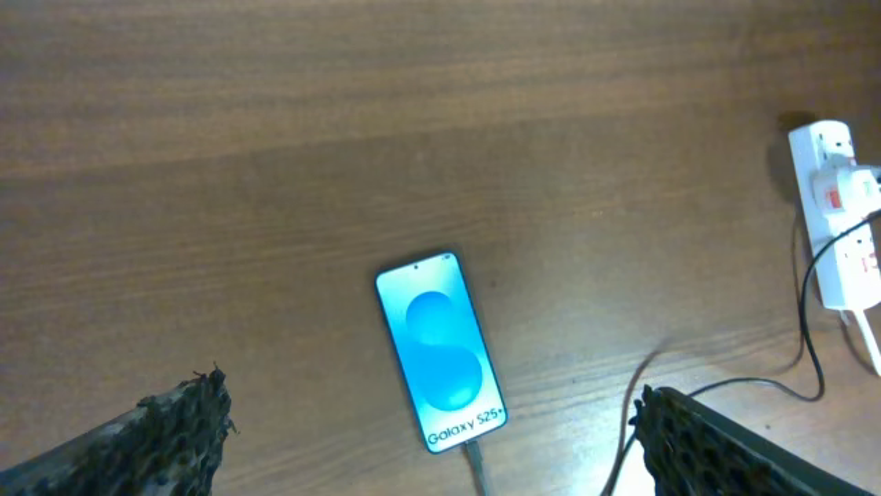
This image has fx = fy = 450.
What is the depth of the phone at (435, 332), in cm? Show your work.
Actual size ≈ 15.7 cm
Endpoints: (413, 262), (469, 439)
Size in the image = √((469 - 413)² + (439 - 262)²) = 186 px
Depth = focal length · actual size / size in the image = 450 · 15.7 / 186 = 38.0 cm
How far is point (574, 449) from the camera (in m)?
0.408
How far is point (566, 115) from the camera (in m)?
0.438
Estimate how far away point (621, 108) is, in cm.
45.5
